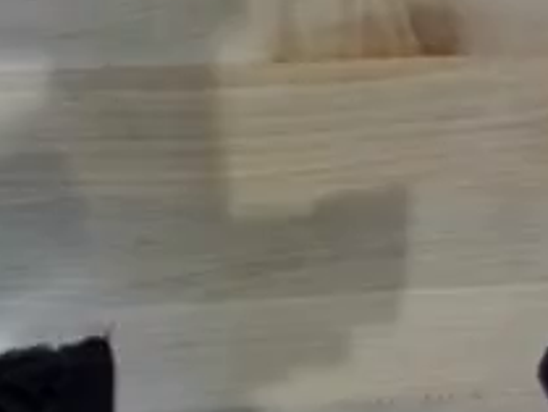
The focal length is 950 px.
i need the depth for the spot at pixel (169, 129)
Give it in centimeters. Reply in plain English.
I'd estimate 36.6 centimetres.

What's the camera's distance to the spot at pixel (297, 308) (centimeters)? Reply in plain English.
Close to 39.0 centimetres.

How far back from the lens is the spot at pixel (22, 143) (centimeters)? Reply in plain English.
I'd say 35.2 centimetres.

